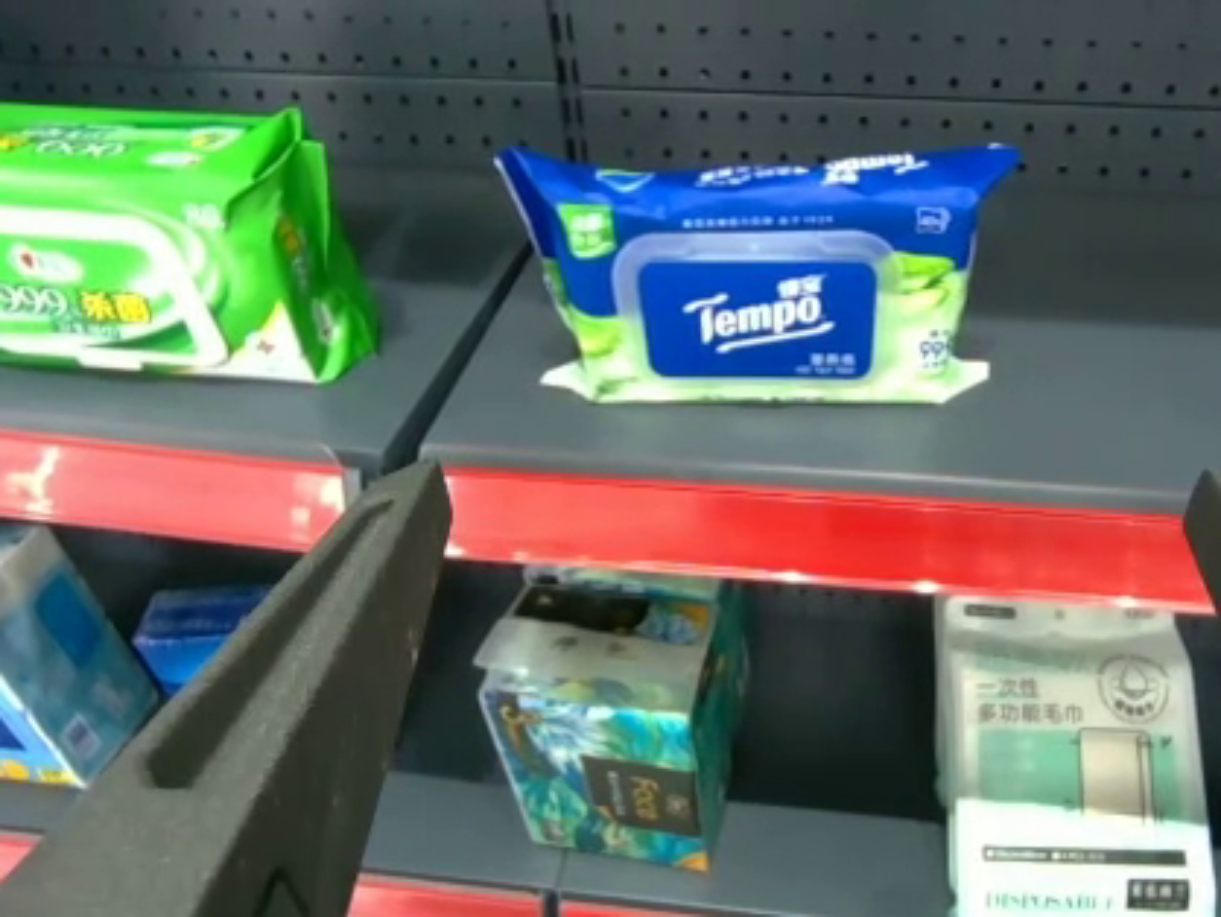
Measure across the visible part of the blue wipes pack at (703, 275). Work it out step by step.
Physical span ~ 17.7 cm
Endpoints: (545, 277), (969, 274)
Apparent span = sqrt((969 - 545)**2 + (277 - 274)**2) = 424 px
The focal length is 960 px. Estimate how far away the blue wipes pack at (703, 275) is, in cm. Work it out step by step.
Distance = focal length * physical span / apparent span = 960 * 17.7 / 424 = 40.1 cm
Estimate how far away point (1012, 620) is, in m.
0.724
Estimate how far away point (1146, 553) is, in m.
0.384
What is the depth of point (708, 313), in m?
0.402
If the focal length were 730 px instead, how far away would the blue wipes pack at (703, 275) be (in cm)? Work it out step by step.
Distance = focal length * physical span / apparent span = 730 * 17.7 / 424 = 30.5 cm
